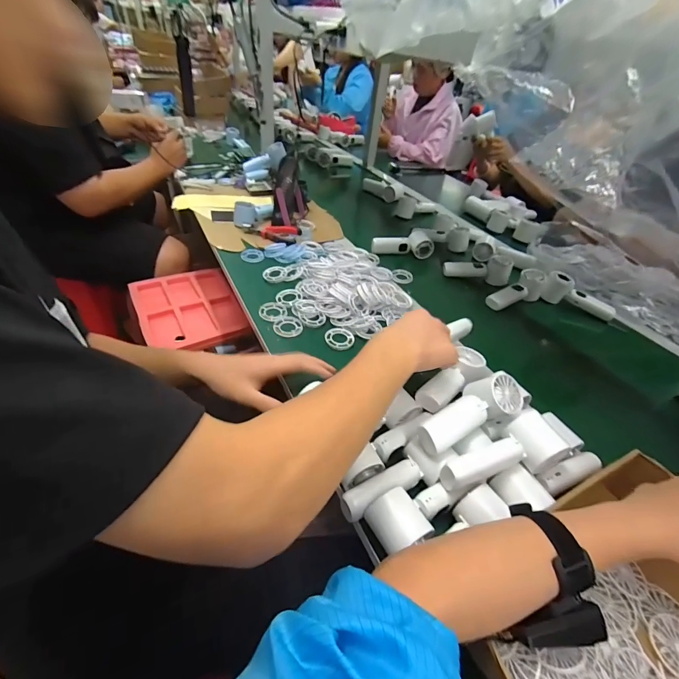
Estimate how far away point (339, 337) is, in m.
0.636
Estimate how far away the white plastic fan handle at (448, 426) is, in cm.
43.8
